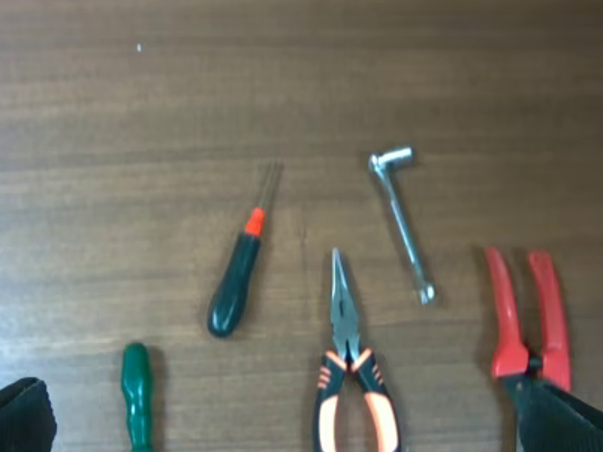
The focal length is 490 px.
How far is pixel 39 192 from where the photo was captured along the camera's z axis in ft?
1.22

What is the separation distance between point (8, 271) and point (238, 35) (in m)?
0.29

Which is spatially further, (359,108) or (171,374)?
(359,108)

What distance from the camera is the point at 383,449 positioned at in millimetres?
297

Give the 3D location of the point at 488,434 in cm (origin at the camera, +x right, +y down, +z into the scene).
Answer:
(12.1, 13.6, 31.7)

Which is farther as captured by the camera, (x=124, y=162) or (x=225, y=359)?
(x=124, y=162)

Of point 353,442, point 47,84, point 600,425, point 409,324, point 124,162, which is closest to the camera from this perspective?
point 600,425

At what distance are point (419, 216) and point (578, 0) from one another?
320 millimetres

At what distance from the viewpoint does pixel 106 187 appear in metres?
0.38

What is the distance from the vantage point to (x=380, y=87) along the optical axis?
0.44 metres

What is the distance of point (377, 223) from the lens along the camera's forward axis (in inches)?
14.95

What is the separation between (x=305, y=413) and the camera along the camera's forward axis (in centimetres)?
31.6

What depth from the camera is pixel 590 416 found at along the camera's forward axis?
78mm

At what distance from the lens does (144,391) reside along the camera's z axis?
0.991 feet

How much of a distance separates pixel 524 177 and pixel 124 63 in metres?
0.36

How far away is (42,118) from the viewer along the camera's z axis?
40.3cm

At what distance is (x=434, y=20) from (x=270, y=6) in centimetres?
16.3

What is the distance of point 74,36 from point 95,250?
0.733 feet

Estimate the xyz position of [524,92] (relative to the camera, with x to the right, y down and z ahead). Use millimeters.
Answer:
(203, -122, 448)

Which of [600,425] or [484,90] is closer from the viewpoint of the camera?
[600,425]

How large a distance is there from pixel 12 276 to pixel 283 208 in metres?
0.20

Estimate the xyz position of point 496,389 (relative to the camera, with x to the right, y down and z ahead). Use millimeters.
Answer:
(131, 111, 330)

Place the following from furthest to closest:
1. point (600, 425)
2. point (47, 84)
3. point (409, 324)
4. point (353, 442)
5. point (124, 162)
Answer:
point (47, 84), point (124, 162), point (409, 324), point (353, 442), point (600, 425)
